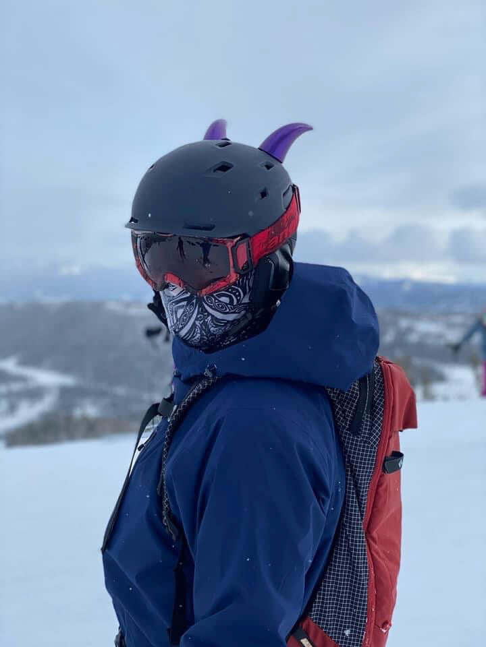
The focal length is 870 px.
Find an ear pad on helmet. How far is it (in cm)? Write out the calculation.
Position in the image: (273, 277)
Opposite edges: (257, 310), (291, 238)
Size in pixels = √((291 − 257)² + (310 − 238)²) = 80 px
Real size ≈ 12.1 cm
Depth = focal length × real size / size in pixels = 870 × 12.1 / 80 = 131.6 cm
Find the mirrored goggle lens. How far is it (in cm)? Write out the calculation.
Position in the image: (181, 259)
Opposite edges: (133, 251), (230, 267)
Size in pixels = √((230 − 133)² + (267 − 251)²) = 98 px
Real size ≈ 14.6 cm
Depth = focal length × real size / size in pixels = 870 × 14.6 / 98 = 129.6 cm
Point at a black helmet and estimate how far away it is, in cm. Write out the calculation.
Position in the image: (219, 216)
Opposite edges: (142, 275), (311, 129)
Size in pixels = √((311 − 142)² + (275 − 129)²) = 223 px
Real size ≈ 34.1 cm
Depth = focal length × real size / size in pixels = 870 × 34.1 / 223 = 133.0 cm
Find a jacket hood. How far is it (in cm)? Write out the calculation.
Position in the image: (302, 335)
Opposite edges: (180, 374), (374, 313)
Size in pixels = √((374 − 180)² + (374 − 313)²) = 203 px
Real size ≈ 28.7 cm
Depth = focal length × real size / size in pixels = 870 × 28.7 / 203 = 123.0 cm
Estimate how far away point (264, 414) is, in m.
1.125
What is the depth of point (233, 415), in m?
1.129
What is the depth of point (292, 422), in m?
1.136
